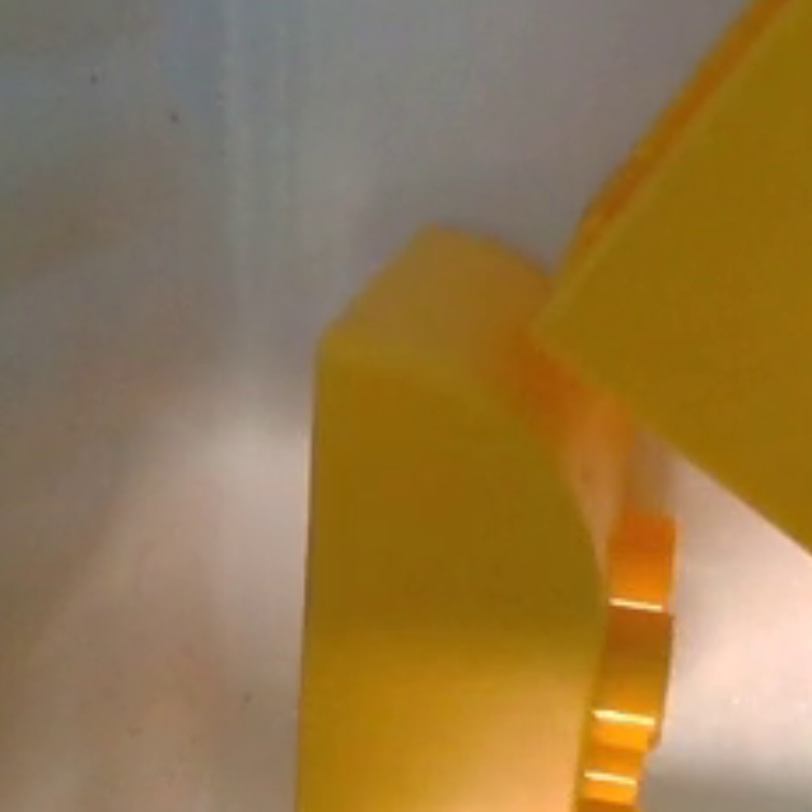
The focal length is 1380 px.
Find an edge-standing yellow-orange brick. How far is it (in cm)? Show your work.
Pixel: (439, 705)
Endpoints: (302, 684), (662, 702)
Size in the image = sqrt((662 - 302)**2 + (702 - 684)**2) = 360 px
True size ~ 2.3 cm
Depth = focal length * true size / size in the image = 1380 * 2.3 / 360 = 8.8 cm
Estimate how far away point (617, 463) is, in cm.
9.6
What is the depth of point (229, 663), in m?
0.123
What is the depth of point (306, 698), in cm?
8.8
